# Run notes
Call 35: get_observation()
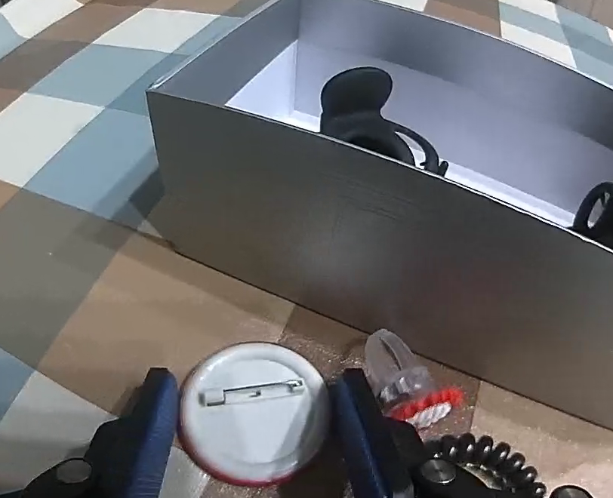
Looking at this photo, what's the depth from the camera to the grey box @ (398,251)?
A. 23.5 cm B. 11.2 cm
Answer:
B
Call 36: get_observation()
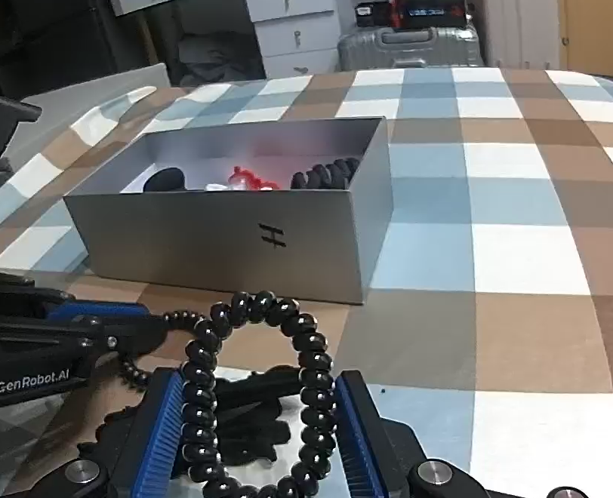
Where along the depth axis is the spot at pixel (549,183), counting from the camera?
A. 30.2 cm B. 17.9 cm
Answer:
A
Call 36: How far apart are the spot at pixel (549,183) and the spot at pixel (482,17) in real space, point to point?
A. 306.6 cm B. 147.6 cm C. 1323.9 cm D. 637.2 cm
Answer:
B
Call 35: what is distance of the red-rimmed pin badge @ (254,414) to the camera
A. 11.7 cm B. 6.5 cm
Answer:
A
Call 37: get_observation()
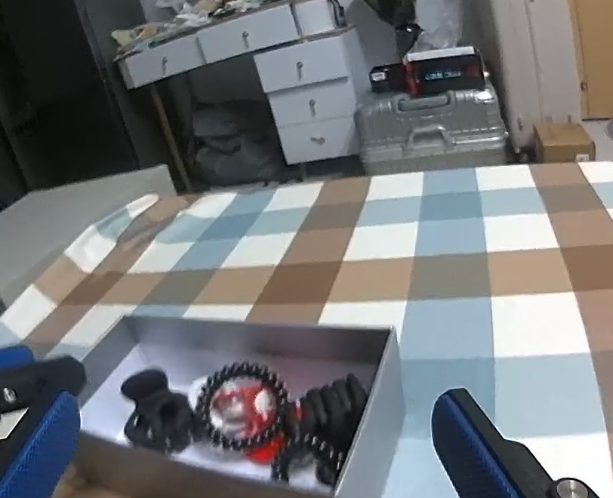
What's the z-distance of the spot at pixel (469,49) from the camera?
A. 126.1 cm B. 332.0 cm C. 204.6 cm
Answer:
A
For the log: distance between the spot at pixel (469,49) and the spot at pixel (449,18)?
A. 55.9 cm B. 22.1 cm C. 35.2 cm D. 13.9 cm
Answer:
C
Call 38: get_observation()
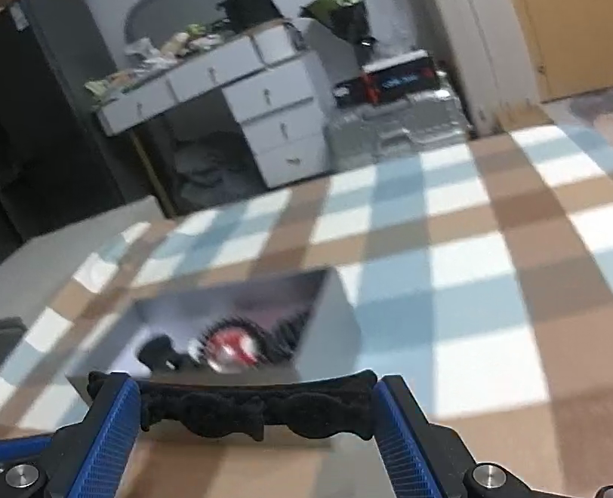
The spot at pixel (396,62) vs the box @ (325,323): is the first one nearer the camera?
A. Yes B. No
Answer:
B
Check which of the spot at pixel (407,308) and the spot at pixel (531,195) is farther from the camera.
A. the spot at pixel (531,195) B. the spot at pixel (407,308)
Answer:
A
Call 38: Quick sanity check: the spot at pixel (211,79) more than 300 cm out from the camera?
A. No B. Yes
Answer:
A
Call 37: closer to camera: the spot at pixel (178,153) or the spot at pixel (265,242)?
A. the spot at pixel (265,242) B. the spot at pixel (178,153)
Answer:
A
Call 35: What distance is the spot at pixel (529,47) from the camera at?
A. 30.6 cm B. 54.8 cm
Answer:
A
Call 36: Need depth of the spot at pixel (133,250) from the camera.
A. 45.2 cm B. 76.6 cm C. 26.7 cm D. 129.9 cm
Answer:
C
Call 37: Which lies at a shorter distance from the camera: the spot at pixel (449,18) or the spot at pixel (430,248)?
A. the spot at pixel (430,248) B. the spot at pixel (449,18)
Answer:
A
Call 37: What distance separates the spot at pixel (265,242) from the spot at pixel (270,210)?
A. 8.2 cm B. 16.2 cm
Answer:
A
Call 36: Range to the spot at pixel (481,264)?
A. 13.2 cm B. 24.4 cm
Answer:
B
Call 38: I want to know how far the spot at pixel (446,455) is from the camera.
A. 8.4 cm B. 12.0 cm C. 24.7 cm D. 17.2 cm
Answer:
A
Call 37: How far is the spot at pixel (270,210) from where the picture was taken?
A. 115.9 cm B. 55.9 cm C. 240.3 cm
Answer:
B
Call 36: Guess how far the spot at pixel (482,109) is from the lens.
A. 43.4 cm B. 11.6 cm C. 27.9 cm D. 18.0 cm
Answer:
A
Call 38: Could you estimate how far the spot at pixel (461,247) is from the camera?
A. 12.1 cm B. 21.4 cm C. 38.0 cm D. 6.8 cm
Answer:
C
